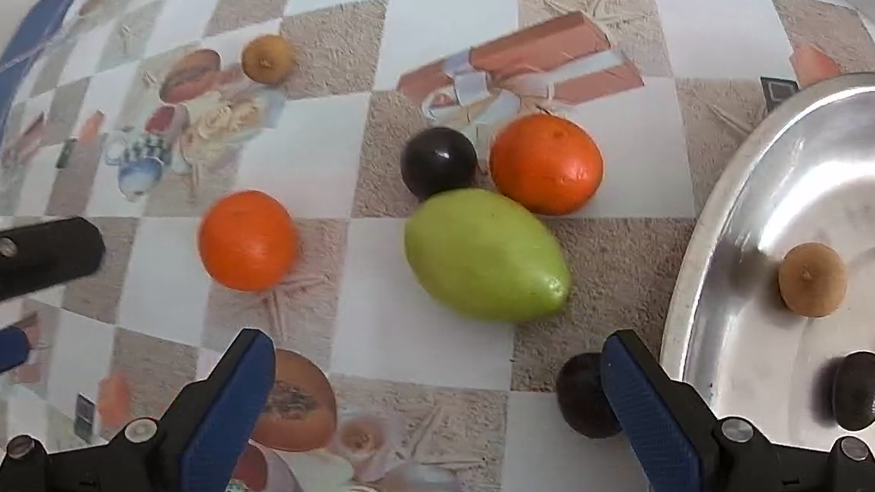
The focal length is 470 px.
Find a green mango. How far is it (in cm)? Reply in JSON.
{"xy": [485, 256], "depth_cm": 12.9}
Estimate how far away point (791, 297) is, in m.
0.118
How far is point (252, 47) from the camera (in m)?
0.208
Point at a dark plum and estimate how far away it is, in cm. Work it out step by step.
Position in the image: (438, 163)
Opposite edges: (400, 171), (475, 151)
Size in the image = √((475 − 400)² + (171 − 151)²) = 78 px
Actual size ≈ 2.7 cm
Depth = focal length × actual size / size in the image = 470 × 2.7 / 78 = 16.3 cm
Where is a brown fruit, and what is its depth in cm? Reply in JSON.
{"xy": [814, 278], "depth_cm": 11.0}
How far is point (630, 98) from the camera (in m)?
0.171
